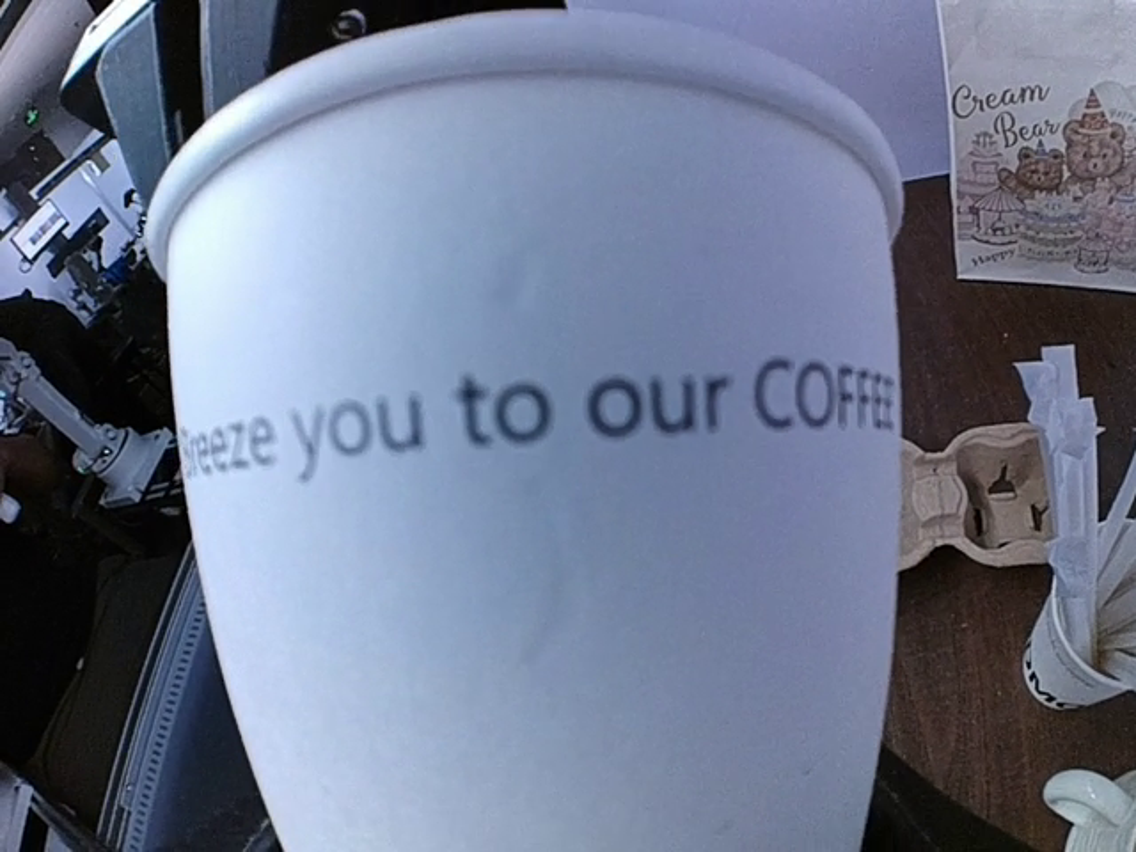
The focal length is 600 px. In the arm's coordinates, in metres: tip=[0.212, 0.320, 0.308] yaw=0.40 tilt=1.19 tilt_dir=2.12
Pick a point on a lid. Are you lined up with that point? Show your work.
Lid: at (625, 45)
Where the gripper would land, going straight down: (586, 744)
Error right in the image ~ 0.037 m
Error up in the image ~ 0.027 m
Image right, in the arm's axes = (cos(yaw), sin(yaw)) = (cos(0.40), sin(0.40)) = (0.921, 0.389)
Image up, in the arm's axes = (-sin(yaw), cos(yaw)) = (-0.389, 0.921)
Move = error right * image right + error up * image up = 0.037 * (0.921, 0.389) + 0.027 * (-0.389, 0.921) = (0.024, 0.039) m
New position = tip + move = (0.212, 0.320) + (0.024, 0.039) = (0.236, 0.359) m
Length of the move = sqrt(0.024**2 + 0.039**2) = 0.046 m
Lined up (within 0.02 m)? 0.046 >= 0.02, so no
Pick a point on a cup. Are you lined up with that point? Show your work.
Cup: at (535, 347)
Where the gripper would land, going straight down: (586, 744)
Error right in the image ~ 0.025 m (measured parallel to the ground, though from here the point appears left of the landing spot)
Error up in the image ~ 0.009 m
Image right, in the arm's axes = (cos(yaw), sin(yaw)) = (cos(0.40), sin(0.40)) = (0.921, 0.389)
Image up, in the arm's axes = (-sin(yaw), cos(yaw)) = (-0.389, 0.921)
Move = error right * image right + error up * image up = 0.025 * (0.921, 0.389) + 0.009 * (-0.389, 0.921) = (0.020, 0.018) m
New position = tip + move = (0.212, 0.320) + (0.020, 0.018) = (0.232, 0.338) m
Length of the move = sqrt(0.020**2 + 0.018**2) = 0.027 m
Lined up (within 0.02 m)? 0.027 >= 0.02, so no
